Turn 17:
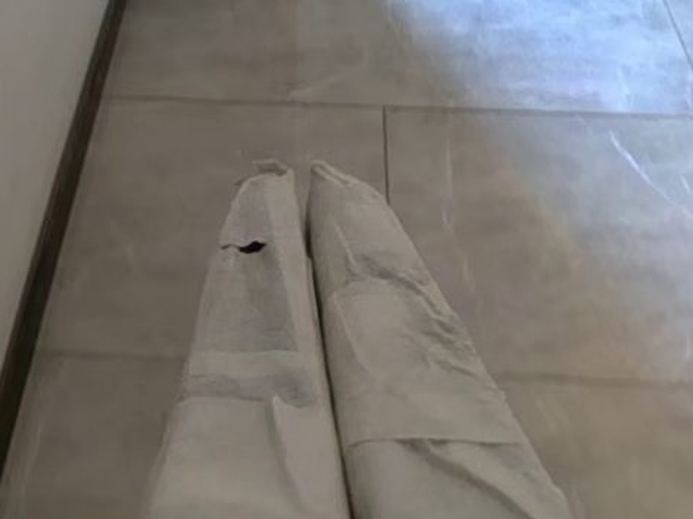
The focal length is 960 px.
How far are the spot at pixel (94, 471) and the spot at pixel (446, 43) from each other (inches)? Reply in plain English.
The segment joining the spot at pixel (94, 471) and the spot at pixel (446, 43) has a length of 30.6 in.
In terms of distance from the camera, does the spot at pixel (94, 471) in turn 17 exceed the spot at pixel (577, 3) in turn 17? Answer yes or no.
No.
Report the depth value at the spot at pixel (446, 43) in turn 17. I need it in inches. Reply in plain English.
The depth of the spot at pixel (446, 43) in turn 17 is 52.7 in.
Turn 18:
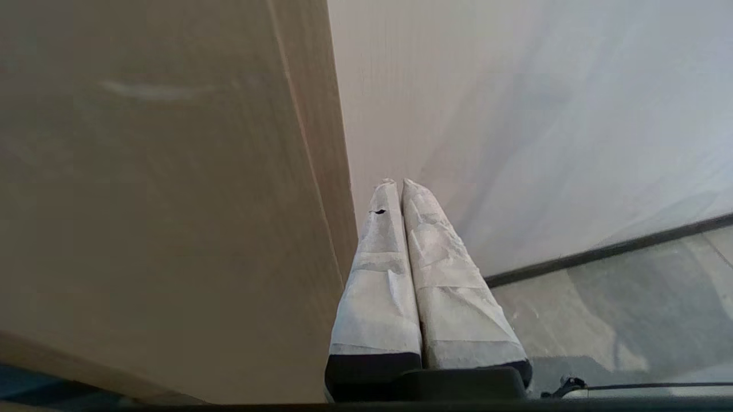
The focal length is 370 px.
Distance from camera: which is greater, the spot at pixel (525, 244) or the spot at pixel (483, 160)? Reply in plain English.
Of the spot at pixel (525, 244) and the spot at pixel (483, 160), the more remote from the camera is the spot at pixel (525, 244).
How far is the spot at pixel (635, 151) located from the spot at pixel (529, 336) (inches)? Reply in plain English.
The segment joining the spot at pixel (635, 151) and the spot at pixel (529, 336) has a length of 15.8 in.
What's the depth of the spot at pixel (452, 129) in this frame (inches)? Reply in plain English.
The spot at pixel (452, 129) appears at a camera distance of 15.3 in.
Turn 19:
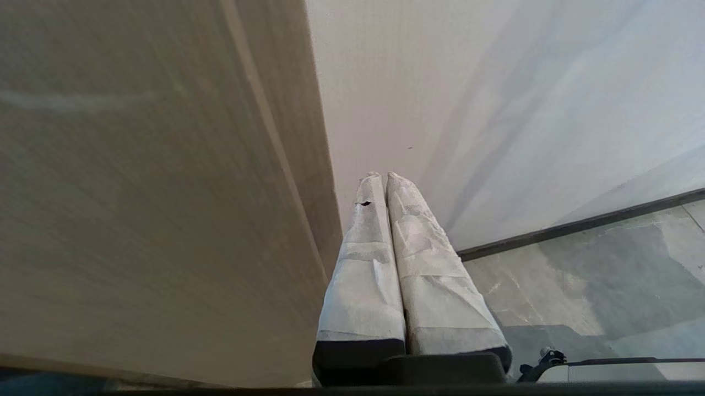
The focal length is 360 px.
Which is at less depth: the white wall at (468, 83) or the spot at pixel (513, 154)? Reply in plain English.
In this photo, of the white wall at (468, 83) and the spot at pixel (513, 154), the one closer to the camera is the white wall at (468, 83).
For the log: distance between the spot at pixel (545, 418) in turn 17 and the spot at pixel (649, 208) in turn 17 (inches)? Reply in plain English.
In the real scene, the spot at pixel (545, 418) in turn 17 and the spot at pixel (649, 208) in turn 17 are separated by 12.9 in, point to point.
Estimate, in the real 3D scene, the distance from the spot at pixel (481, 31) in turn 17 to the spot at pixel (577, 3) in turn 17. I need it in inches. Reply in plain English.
A straight line from the spot at pixel (481, 31) in turn 17 to the spot at pixel (577, 3) in turn 17 would be 6.3 in long.
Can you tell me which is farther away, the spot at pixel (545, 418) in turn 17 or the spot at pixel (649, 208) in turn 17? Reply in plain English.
Between the spot at pixel (649, 208) in turn 17 and the spot at pixel (545, 418) in turn 17, the one that lies farther from the camera is the spot at pixel (649, 208) in turn 17.
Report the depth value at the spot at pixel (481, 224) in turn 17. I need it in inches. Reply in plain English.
The z-distance from the camera to the spot at pixel (481, 224) in turn 17 is 43.6 in.
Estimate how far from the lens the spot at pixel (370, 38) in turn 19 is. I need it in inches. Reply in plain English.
The z-distance from the camera to the spot at pixel (370, 38) in turn 19 is 10.6 in.
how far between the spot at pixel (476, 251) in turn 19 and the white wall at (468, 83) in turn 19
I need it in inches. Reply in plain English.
The direct distance between the spot at pixel (476, 251) in turn 19 and the white wall at (468, 83) in turn 19 works out to 20.6 in.
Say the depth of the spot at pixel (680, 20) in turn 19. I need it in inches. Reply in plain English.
The spot at pixel (680, 20) in turn 19 lies at roughly 13.1 in from the camera.
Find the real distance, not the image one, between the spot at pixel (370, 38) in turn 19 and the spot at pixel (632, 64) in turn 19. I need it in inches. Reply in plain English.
The segment joining the spot at pixel (370, 38) in turn 19 and the spot at pixel (632, 64) in turn 19 has a length of 11.6 in.
